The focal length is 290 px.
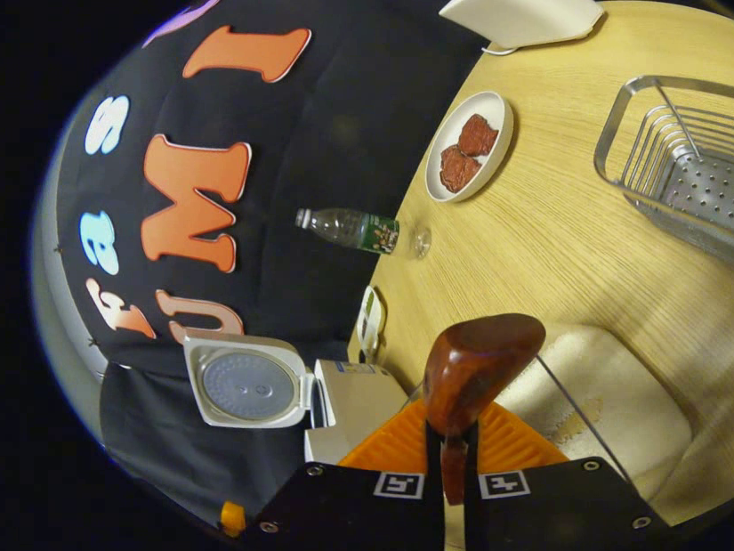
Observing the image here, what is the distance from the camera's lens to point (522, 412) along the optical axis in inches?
8.15

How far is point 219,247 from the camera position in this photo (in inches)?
27.40

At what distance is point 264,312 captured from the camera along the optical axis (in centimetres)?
86.0

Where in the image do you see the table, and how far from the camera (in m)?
(589,237), 0.180 m

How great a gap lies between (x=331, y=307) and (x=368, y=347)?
0.236 metres

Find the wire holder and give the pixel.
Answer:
(709, 175)

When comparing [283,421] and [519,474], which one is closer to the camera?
[519,474]

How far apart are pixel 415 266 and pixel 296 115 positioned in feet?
1.463

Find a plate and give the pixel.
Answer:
(469, 145)

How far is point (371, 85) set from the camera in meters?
0.480

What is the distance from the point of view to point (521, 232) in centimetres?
26.4

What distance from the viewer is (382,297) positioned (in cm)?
68.6

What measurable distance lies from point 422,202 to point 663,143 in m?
0.460

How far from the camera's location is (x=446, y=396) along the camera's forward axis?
0.082 m

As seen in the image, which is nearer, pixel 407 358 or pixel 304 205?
pixel 407 358

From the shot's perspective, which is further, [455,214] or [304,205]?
[304,205]

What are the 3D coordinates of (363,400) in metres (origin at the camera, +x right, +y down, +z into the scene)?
(-0.015, 0.196, 0.369)

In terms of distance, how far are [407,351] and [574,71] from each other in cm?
55.5

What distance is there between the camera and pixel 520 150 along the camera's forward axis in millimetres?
278

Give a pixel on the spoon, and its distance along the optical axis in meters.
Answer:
(475,369), 0.072 meters

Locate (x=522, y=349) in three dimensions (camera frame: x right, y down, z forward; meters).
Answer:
(0.044, 0.025, 0.071)
